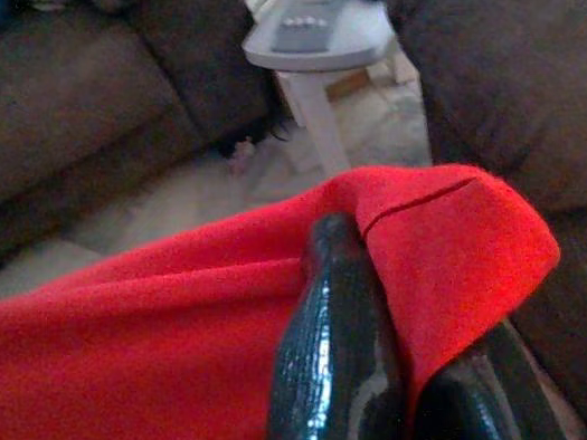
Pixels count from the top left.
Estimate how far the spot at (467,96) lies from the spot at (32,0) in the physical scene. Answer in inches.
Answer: Around 34.6 inches, point to point.
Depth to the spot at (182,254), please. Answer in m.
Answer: The spot at (182,254) sits about 0.107 meters away.
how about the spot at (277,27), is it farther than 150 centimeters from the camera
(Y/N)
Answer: N
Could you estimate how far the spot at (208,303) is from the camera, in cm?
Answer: It's 9.2 centimeters away.
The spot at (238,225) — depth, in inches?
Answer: 4.3 inches or so.
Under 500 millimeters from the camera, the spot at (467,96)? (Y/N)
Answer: Y
